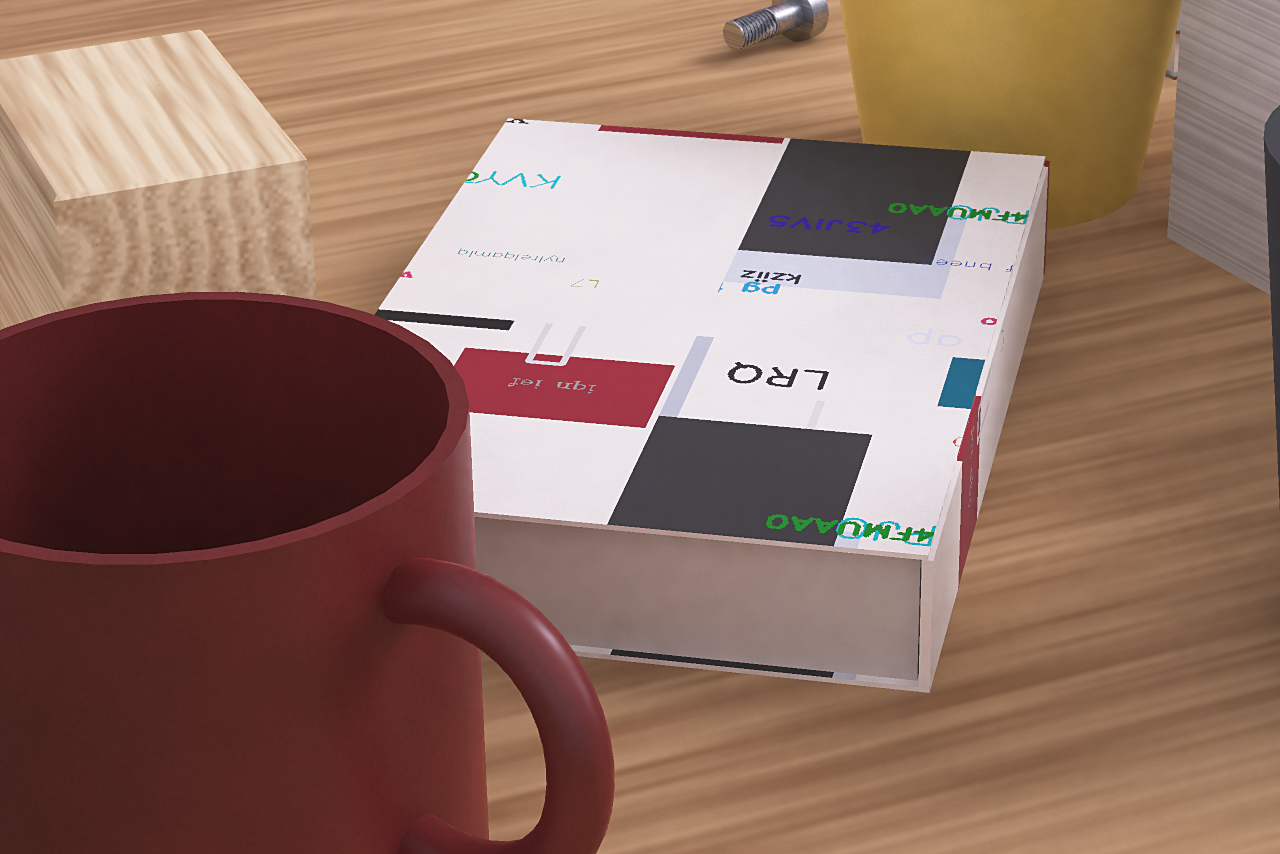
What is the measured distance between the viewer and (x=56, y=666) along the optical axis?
0.47 m

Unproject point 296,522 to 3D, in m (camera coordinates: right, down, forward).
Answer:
(-0.058, 0.016, 0.557)

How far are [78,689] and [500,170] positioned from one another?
0.27 metres

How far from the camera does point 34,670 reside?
47.4cm

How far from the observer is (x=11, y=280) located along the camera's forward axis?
68.4 centimetres

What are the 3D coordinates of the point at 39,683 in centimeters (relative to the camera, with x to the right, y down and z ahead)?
(-8.7, 3.7, 47.5)

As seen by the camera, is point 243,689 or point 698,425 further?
point 698,425

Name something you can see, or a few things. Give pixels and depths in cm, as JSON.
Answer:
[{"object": "mug", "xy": [270, 636], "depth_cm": 47.2}]

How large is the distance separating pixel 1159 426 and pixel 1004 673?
102 millimetres

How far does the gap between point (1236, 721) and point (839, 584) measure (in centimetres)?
7.3

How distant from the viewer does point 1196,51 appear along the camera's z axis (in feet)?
2.38

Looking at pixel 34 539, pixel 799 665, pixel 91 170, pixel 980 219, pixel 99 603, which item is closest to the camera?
pixel 99 603

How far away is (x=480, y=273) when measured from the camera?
0.67 m

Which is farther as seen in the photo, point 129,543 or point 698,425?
point 698,425

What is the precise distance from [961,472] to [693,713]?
0.227 ft

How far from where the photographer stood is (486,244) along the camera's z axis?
2.249ft

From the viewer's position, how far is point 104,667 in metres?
0.47

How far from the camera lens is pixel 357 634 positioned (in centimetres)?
48.1
